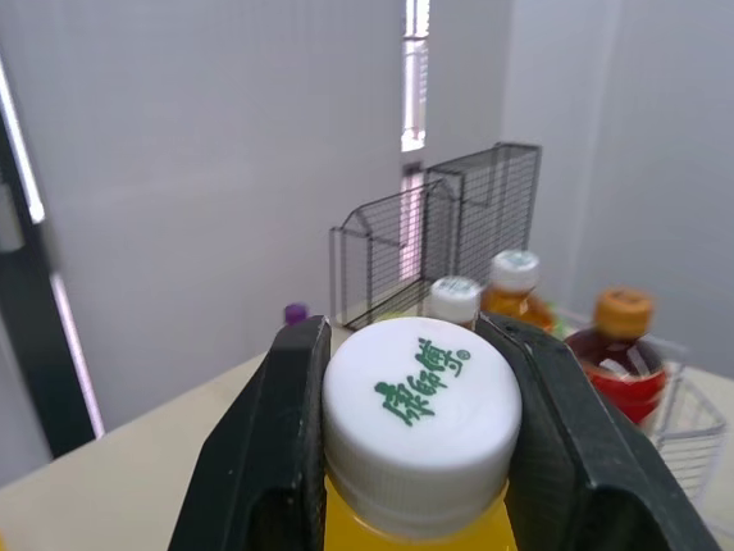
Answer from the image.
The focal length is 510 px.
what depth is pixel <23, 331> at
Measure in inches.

26.3in.

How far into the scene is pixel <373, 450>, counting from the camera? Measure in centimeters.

6.9cm.

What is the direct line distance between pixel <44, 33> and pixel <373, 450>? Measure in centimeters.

74.3cm.

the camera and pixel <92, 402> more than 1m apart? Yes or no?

No.

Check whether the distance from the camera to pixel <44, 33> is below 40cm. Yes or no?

No.

